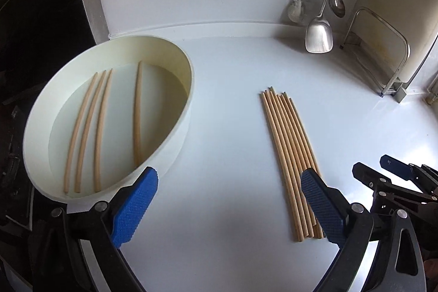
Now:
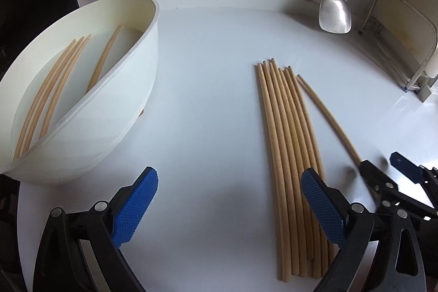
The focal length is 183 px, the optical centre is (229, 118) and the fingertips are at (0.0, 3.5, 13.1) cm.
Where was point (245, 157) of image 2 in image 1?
[258, 165]
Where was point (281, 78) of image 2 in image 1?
[279, 103]
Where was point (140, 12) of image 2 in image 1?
[158, 50]
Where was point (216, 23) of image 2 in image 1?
[221, 54]
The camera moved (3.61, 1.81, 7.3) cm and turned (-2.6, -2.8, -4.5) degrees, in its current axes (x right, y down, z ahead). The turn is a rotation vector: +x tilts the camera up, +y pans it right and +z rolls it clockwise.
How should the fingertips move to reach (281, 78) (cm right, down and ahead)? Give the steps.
In image 1: (279, 103)
Lens distortion: small
With the camera's turn undone = (279, 103) rotated by (2.6, 2.8, 4.5) degrees = (290, 99)
Parallax in y = 99 − 78 = 21 px
Pixels from centre = 99 − 118 = -19 px
Depth = (focal length × move down − pixels from centre × move ahead) ÷ parallax = (183 × 1.81 − (-19) × 7.3) ÷ 21 = (331.23 − (-138.7)) ÷ 21 = 469.93 ÷ 21 = 22.4 cm
Right of the camera ≈ 6.7 cm
Down from the camera ≈ -5.1 cm
Offset = (right, down, depth) − fingertips = (6.7, -5.1, 22.4) − (0.0, 3.5, 13.1) = (6.7, -8.6, 9.3) cm
Between the fingers? no
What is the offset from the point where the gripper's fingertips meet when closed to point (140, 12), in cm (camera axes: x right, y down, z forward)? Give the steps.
In image 1: (158, 50)
Lens distortion: too large to triangulate
Depth by eye ≈ 19.8 cm
Right of the camera ≈ -12.3 cm
Down from the camera ≈ -14.6 cm
Offset = (right, down, depth) − fingertips = (-12.3, -14.6, 19.8) − (0.0, 3.5, 13.1) = (-12.3, -18.1, 6.7) cm
Between the fingers? no
